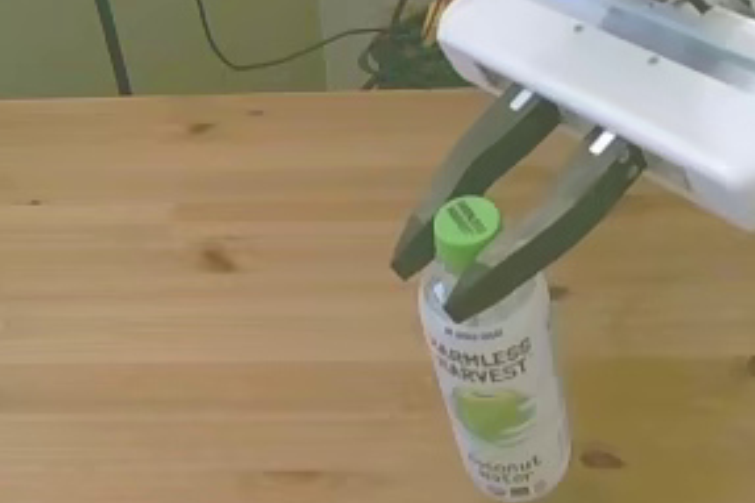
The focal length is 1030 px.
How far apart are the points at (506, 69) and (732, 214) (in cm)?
12.9
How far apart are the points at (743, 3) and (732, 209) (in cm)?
9.4
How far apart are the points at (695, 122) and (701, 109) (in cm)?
0.7
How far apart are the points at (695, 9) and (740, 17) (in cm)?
2.0
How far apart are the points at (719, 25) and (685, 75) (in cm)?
2.8
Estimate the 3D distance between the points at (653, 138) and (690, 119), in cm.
1.6
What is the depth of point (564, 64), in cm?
46.2
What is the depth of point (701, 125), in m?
0.409
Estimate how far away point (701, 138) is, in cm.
40.5
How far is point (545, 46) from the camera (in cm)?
47.4
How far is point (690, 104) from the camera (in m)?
0.417
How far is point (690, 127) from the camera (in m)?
0.410
